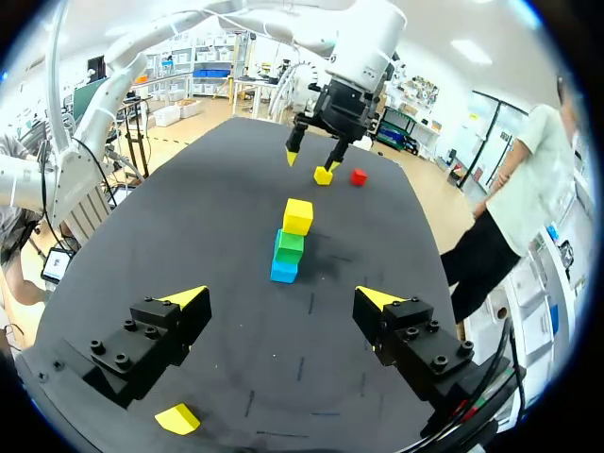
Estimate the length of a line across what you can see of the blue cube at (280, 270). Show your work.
Real span ~ 3.1 cm
Opposite edges: (271, 269), (295, 274)
Span in pixels = sqrt((295 - 271)**2 + (274 - 269)**2) = 25 px
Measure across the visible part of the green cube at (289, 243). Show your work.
Real span ~ 3.5 cm
Opposite edges: (286, 262), (291, 234)
Span in pixels = sqrt((291 - 286)**2 + (262 - 234)**2) = 28 px
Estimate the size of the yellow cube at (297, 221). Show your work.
Real span ~ 4.0 cm
Opposite edges: (295, 233), (301, 200)
Span in pixels = sqrt((301 - 295)**2 + (233 - 200)**2) = 34 px
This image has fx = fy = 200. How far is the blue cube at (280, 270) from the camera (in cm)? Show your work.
Depth = focal length * real span / span in pixels = 200 * 3.1 / 25 = 24.8 cm
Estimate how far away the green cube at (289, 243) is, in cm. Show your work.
Depth = focal length * real span / span in pixels = 200 * 3.5 / 28 = 25.0 cm
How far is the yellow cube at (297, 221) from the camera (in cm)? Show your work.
Depth = focal length * real span / span in pixels = 200 * 4.0 / 34 = 23.5 cm
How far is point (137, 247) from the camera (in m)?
0.241
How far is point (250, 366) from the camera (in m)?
0.173
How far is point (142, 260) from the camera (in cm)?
23.1
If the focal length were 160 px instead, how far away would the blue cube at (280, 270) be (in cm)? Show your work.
Depth = focal length * real span / span in pixels = 160 * 3.1 / 25 = 19.8 cm
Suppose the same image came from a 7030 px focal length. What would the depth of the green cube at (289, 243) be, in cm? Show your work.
Depth = focal length * real span / span in pixels = 7030 * 3.5 / 28 = 878.8 cm
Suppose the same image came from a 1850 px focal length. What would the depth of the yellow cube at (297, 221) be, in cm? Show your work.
Depth = focal length * real span / span in pixels = 1850 * 4.0 / 34 = 217.6 cm
